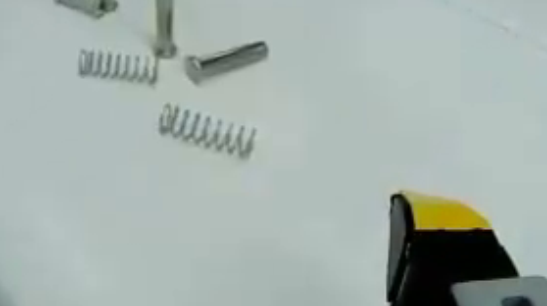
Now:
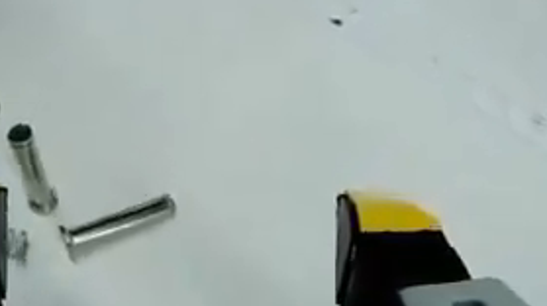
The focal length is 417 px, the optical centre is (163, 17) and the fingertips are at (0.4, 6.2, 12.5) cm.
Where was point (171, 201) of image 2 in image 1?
[265, 46]
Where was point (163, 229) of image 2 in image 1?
[260, 65]
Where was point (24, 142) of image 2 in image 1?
out of view
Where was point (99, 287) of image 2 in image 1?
[219, 95]
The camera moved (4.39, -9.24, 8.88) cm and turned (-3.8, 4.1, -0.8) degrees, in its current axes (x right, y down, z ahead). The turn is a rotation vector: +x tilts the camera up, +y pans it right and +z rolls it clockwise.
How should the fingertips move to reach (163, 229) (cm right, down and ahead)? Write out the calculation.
Match in image 1: (260, 65)
Lens distortion: too large to triangulate
Estimated depth ≈ 19.1 cm
Right of the camera ≈ 0.0 cm
Down from the camera ≈ 10.7 cm
Offset = (right, down, depth) - fingertips = (0.0, 10.7, 19.1) - (0.4, 6.2, 12.5) = (-0.4, 4.5, 6.6) cm
Would closing now pinch that exact spot? no
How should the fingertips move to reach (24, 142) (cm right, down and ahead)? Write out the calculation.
Match in image 1: out of view, so can't triangulate
Estimated depth ≈ 16.4 cm
Right of the camera ≈ -5.9 cm
Down from the camera ≈ 5.3 cm
Offset = (right, down, depth) - fingertips = (-5.9, 5.3, 16.4) - (0.4, 6.2, 12.5) = (-6.3, -0.9, 3.9) cm
Would closing now pinch that exact spot? no
